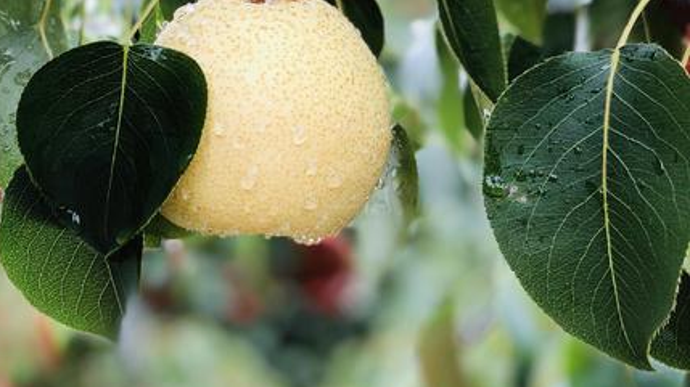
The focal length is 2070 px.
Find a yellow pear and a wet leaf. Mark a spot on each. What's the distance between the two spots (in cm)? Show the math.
Yellow pear: at (279, 118), depth ≈ 62.7 cm
Wet leaf: at (63, 264), depth ≈ 63.9 cm
Difference across the image ≈ 8.1 cm
Depth difference = 63.9 − 62.7 = 1.2 cm
Total distance = √(difference across the image² + depth difference²) = √(8.1² + 1.2²) = 8.2 cm
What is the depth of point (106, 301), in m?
0.646
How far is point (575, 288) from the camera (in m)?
0.616
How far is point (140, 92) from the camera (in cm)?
60.9
